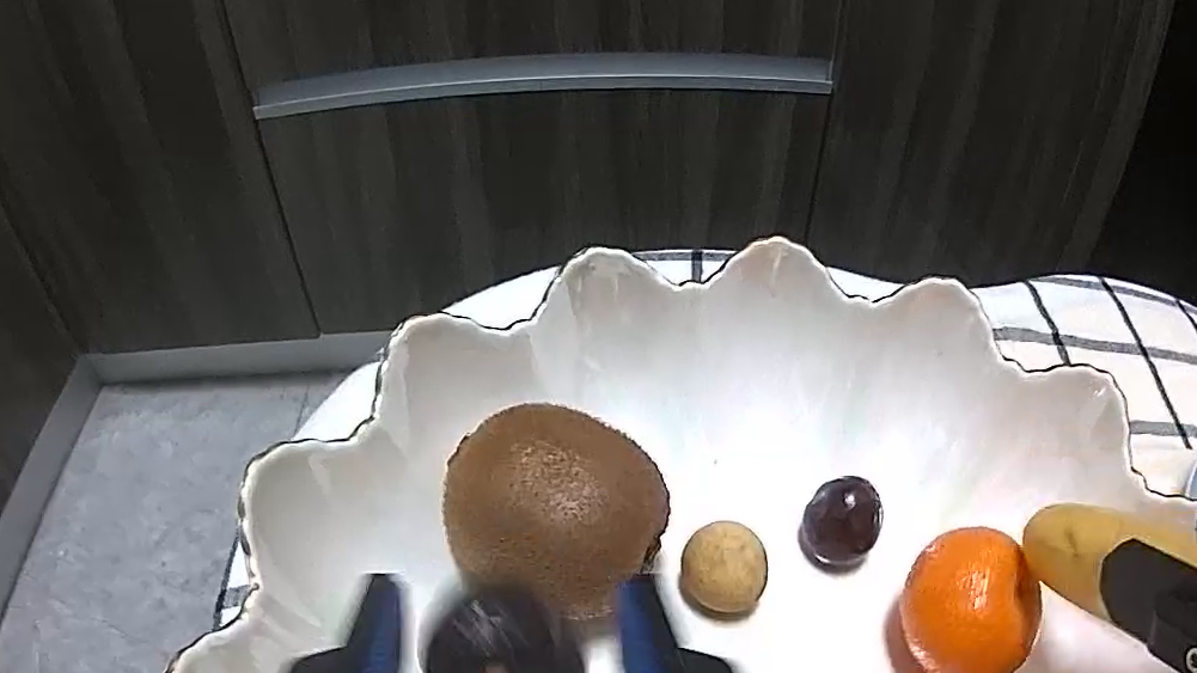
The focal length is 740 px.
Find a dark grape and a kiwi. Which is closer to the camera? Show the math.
Dark grape: at (840, 522), depth ≈ 20.9 cm
Kiwi: at (554, 511), depth ≈ 18.7 cm
Compare the depths: 18.7 < 20.9
Closer: kiwi
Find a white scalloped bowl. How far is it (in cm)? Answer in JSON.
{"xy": [819, 361], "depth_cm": 23.9}
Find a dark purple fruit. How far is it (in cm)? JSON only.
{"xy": [506, 662], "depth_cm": 10.9}
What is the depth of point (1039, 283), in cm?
31.7
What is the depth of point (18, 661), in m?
0.724
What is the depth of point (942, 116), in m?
0.652
